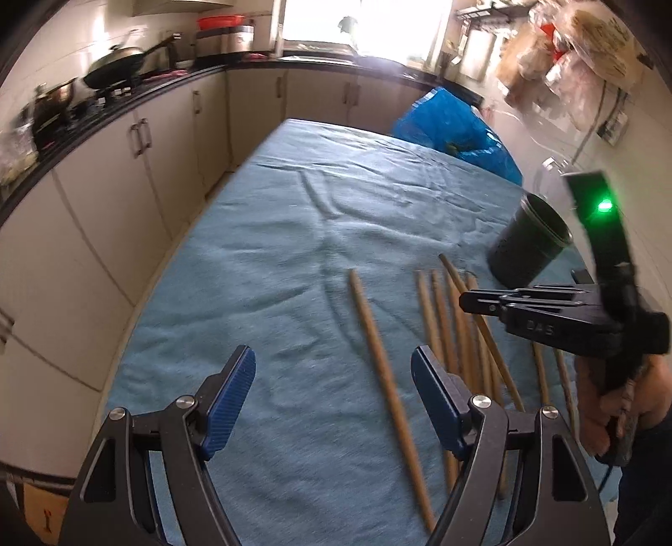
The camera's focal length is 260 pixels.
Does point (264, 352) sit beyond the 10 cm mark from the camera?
Yes

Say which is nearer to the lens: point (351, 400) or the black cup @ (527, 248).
Point (351, 400)

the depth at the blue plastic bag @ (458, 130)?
About 65.7 cm

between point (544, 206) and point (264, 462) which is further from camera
Point (544, 206)

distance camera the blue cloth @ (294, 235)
About 26.1 cm

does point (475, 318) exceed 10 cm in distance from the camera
Yes

